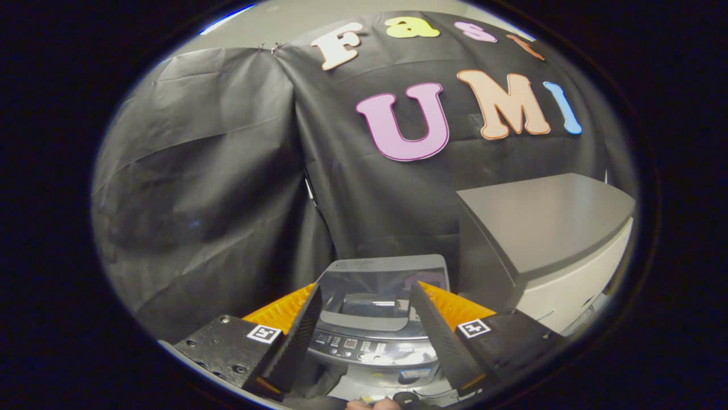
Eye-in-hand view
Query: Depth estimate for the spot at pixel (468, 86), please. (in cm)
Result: 21.5
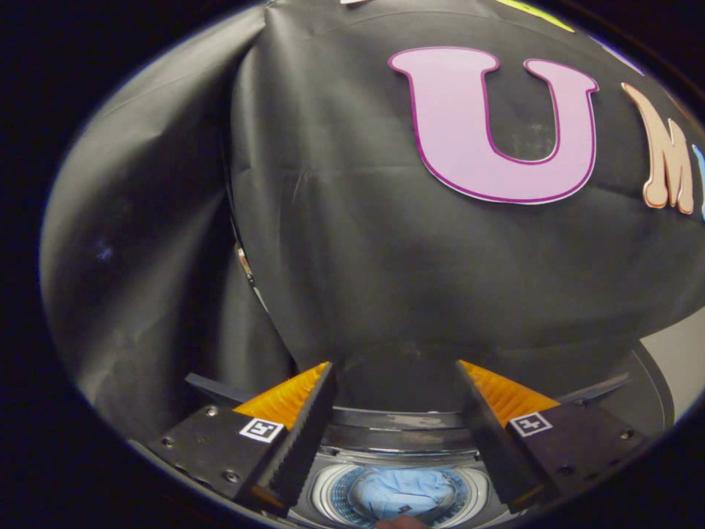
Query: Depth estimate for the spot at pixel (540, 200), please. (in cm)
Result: 22.5
